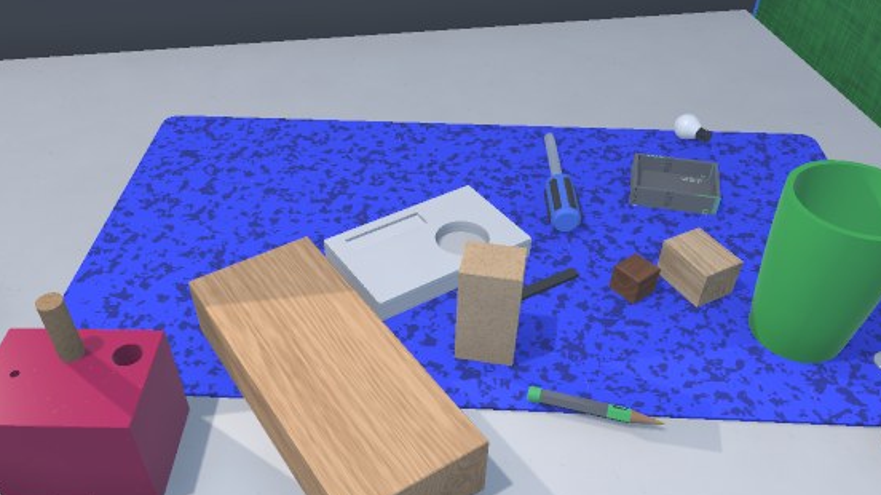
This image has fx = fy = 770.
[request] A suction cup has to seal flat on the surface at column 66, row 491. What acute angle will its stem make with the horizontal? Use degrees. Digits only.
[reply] 0
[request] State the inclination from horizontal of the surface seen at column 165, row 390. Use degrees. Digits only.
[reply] 90
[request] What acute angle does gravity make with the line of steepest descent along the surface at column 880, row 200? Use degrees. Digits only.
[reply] 3
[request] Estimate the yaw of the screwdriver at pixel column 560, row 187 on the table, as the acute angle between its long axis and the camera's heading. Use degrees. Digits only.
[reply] 1
